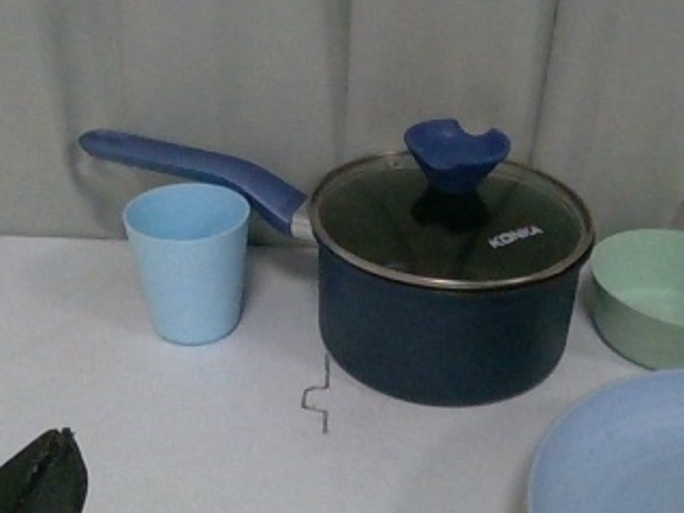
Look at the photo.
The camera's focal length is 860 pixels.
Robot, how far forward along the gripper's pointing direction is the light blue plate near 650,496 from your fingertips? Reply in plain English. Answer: Counting only the direction the gripper points, the light blue plate near 650,496 is ahead of the jaw tips by 9 in.
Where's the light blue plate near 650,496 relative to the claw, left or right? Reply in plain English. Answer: To grasp the light blue plate near 650,496, the jaws have to slide right.
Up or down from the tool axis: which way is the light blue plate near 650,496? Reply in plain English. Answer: For pointing at the light blue plate near 650,496, the required vertical shift in the gripper frame is down.
